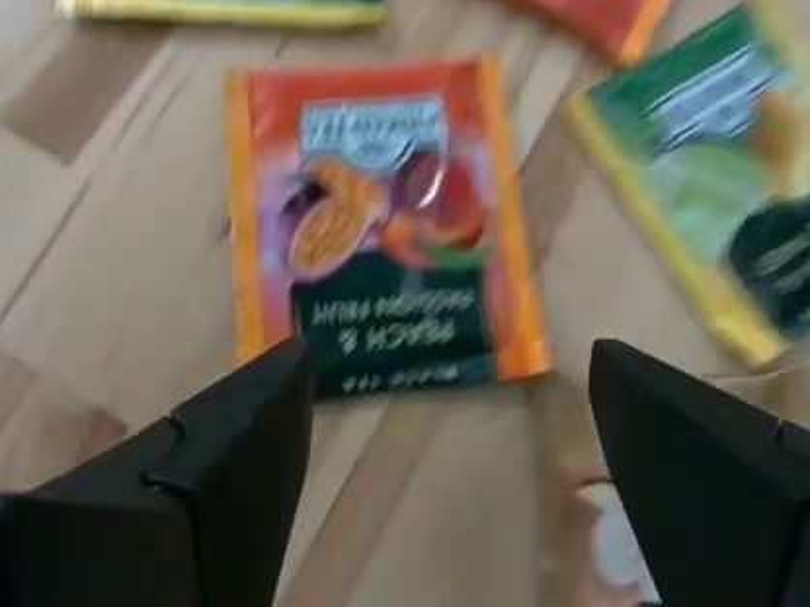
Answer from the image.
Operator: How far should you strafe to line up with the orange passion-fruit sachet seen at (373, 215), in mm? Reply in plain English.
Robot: The left-right offset of the orange passion-fruit sachet seen at (373, 215) with respect to the end effector is 18mm to the left.
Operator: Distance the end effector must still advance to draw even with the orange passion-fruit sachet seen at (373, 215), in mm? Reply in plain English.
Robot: In the pointing direction, the distance still to close between the jaws and the orange passion-fruit sachet seen at (373, 215) is 40mm.
